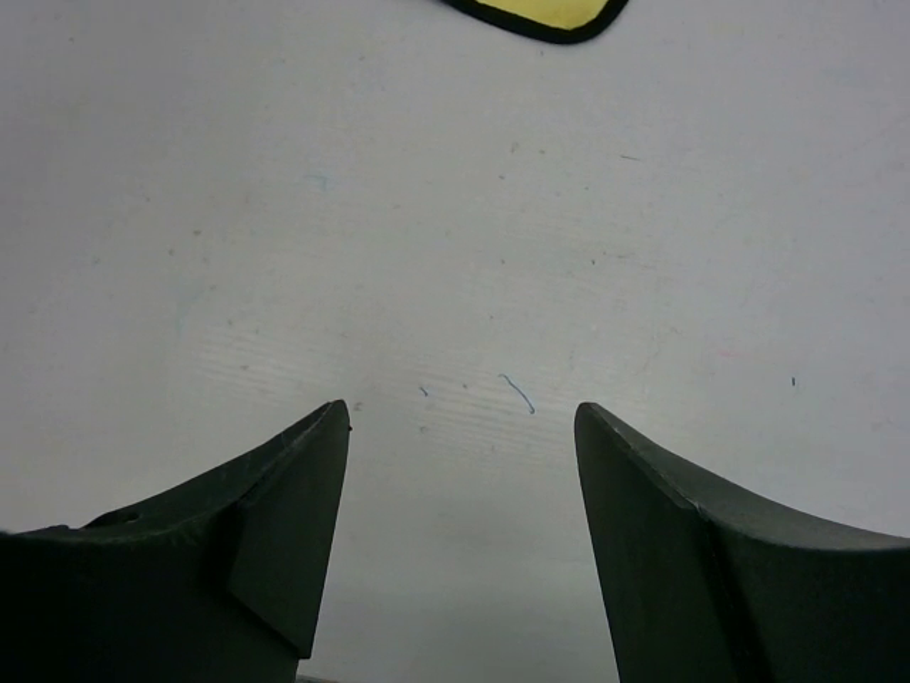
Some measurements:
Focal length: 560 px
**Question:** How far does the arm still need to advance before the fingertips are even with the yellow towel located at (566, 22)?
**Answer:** 10.6in

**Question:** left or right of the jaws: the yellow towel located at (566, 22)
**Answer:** right

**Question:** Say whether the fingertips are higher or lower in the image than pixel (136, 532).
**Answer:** higher

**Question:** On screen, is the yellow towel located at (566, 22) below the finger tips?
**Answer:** no

